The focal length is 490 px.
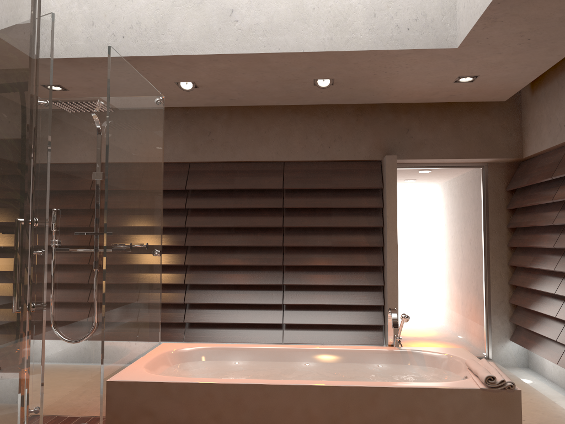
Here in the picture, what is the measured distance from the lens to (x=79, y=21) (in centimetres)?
352

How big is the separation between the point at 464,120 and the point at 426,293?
1794 mm

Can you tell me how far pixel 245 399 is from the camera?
93.7 inches

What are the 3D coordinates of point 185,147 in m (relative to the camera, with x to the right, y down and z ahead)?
(-1.00, -0.67, 5.02)

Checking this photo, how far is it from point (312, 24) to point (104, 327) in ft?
7.79

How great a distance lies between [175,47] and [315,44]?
0.99 m

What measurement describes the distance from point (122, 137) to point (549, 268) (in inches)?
139

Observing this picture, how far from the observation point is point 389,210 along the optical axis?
4594 millimetres

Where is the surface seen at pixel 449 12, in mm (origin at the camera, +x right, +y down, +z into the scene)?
(1141, -1355, 3334)

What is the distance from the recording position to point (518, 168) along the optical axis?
5008 mm

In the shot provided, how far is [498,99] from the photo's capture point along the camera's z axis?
451cm

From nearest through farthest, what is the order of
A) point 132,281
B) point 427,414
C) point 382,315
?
1. point 427,414
2. point 132,281
3. point 382,315

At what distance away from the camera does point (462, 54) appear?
3.44 metres

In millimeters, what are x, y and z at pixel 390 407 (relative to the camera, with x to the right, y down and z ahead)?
(516, 931, 2329)

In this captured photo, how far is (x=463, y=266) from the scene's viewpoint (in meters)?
5.03

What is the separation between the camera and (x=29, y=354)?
0.92m

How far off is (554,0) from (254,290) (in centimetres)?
343

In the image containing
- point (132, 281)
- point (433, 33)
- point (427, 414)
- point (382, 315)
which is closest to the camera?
point (427, 414)

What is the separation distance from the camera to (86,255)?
3.39 m

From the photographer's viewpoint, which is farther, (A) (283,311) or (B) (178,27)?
(A) (283,311)

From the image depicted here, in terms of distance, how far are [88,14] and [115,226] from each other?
1.83m
